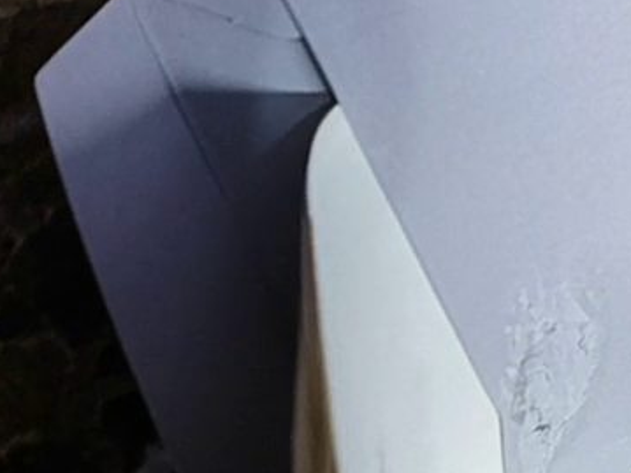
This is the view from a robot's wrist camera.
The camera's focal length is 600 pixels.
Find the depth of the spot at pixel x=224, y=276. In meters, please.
0.076 meters.

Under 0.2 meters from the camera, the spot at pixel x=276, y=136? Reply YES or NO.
YES.

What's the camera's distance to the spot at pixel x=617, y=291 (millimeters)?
123 millimeters.

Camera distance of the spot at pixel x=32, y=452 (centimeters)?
6.6 centimeters.

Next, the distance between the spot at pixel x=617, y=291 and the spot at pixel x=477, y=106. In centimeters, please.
6.4 centimeters.

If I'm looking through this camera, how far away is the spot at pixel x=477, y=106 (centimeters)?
8.9 centimeters.

